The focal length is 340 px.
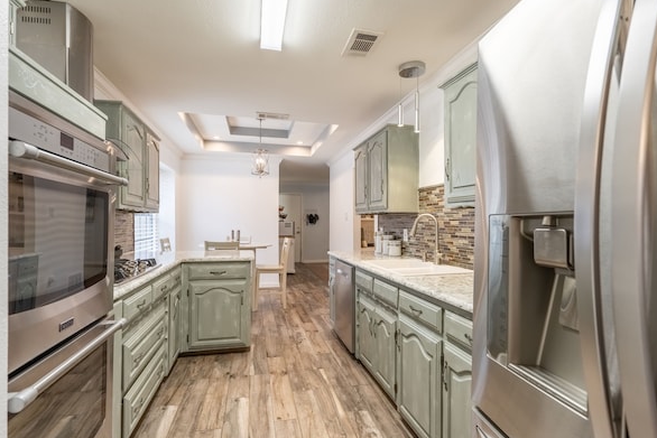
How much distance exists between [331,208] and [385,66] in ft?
13.7

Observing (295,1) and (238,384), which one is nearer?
(295,1)

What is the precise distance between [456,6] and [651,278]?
1955mm

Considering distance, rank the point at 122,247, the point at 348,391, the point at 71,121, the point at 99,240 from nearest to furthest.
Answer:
the point at 71,121
the point at 99,240
the point at 348,391
the point at 122,247

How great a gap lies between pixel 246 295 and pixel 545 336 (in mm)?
2648

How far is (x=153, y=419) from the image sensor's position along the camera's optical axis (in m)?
2.05

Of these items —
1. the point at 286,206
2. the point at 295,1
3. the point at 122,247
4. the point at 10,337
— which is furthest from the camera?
the point at 286,206

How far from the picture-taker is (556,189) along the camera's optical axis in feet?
2.20

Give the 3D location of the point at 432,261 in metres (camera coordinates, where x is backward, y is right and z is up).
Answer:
(-2.85, 0.88, -0.36)

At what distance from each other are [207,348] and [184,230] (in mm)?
3585

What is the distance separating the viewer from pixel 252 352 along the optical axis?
3.15 m

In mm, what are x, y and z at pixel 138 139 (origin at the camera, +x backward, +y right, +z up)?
(-2797, -1578, 661)

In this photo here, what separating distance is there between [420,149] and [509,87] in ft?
7.75

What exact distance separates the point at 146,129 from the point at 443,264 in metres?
2.79

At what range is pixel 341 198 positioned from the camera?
602 centimetres

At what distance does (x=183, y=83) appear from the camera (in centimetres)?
301

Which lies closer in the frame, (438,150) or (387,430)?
(387,430)

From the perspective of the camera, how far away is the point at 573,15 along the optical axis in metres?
0.66

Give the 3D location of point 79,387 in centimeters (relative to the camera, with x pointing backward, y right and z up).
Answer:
(-113, -84, -57)

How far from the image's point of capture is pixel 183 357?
2981 mm

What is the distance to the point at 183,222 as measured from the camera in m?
6.08

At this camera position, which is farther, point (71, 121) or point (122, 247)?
point (122, 247)

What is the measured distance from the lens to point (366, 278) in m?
2.58
